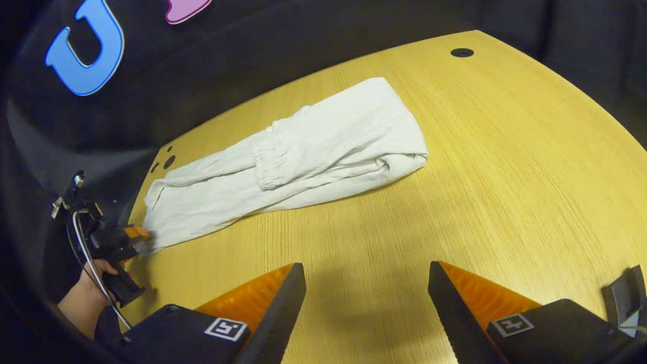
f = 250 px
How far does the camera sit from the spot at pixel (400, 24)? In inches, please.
18.4
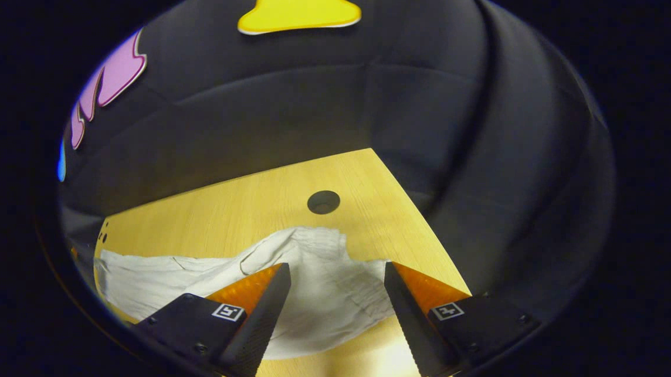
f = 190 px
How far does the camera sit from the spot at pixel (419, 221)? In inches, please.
9.9
